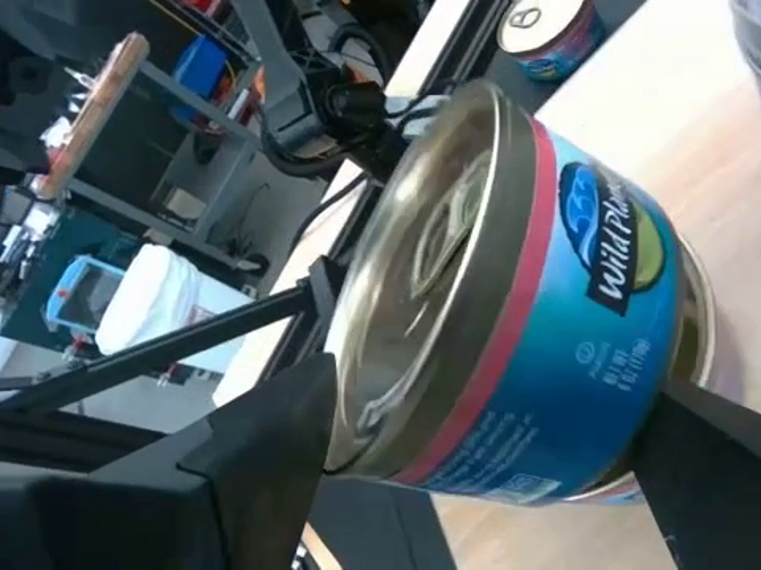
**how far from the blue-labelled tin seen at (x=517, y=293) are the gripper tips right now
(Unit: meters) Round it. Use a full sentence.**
The Euclidean distance from the gripper fingertips to the blue-labelled tin seen at (x=517, y=293) is 0.04m.

